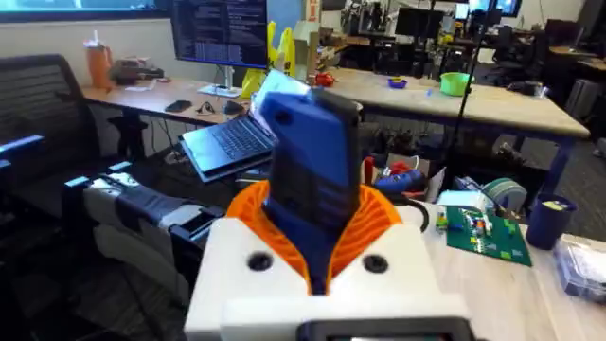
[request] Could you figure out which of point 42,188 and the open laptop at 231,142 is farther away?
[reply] The more distant is point 42,188.
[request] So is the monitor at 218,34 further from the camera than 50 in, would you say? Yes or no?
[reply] Yes
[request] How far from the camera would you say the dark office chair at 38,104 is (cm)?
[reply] Roughly 174.1 cm from the viewpoint.
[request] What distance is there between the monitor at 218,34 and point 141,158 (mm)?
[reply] It's about 956 mm.
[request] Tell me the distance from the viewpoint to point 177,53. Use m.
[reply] It's roughly 2.065 m from the lens.
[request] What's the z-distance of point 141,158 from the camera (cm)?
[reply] 224.4 cm, roughly.
